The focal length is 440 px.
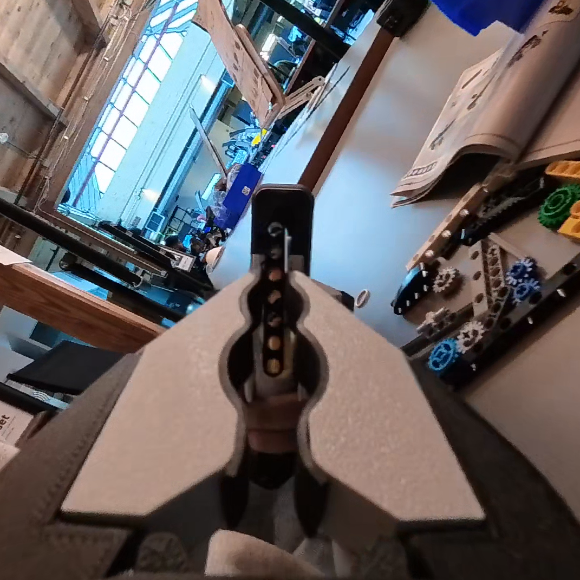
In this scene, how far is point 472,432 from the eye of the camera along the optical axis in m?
0.08

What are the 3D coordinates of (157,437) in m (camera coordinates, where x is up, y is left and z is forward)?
(-0.026, 0.023, 0.073)

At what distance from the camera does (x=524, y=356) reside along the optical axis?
183 millimetres

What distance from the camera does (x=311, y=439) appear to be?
0.07 metres

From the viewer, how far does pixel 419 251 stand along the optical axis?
0.987ft

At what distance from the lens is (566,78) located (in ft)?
0.79

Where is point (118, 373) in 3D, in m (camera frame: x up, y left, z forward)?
(-0.018, 0.035, 0.088)

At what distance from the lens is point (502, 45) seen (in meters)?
0.37

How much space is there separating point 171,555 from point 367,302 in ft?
1.01

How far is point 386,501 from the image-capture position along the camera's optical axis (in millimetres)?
65

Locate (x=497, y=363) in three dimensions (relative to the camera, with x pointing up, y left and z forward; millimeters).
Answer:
(-34, -92, 196)

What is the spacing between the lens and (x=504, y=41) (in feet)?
1.21

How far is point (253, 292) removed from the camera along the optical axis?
4.72 inches

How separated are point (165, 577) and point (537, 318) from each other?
0.587 feet
